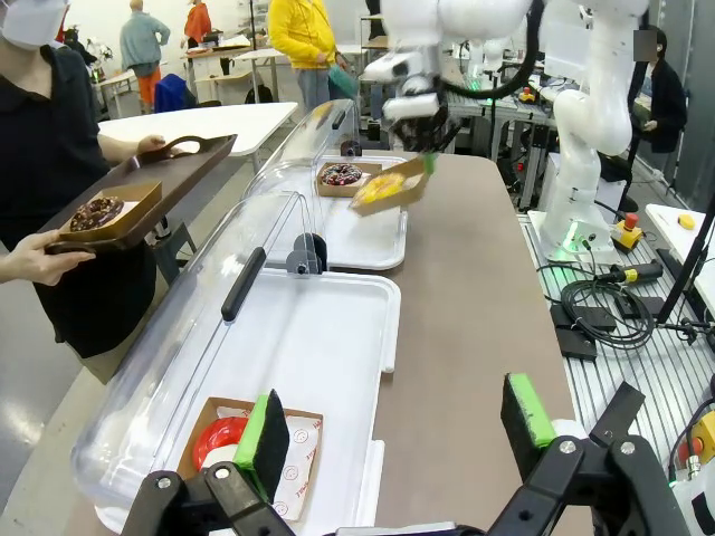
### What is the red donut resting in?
A paper-lined cardboard tray

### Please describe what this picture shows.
Robotic arms operate around a table with donuts in cardboard trays and clear-lidded white display trays, while a person holds a dark serving tray and others stand in the background.

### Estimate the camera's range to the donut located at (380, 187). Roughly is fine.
roughly 70 cm

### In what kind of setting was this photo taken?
The photo was taken in a bright indoor workspace with robotic equipment and several tables.

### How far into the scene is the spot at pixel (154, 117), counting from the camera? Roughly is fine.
roughly 163 cm

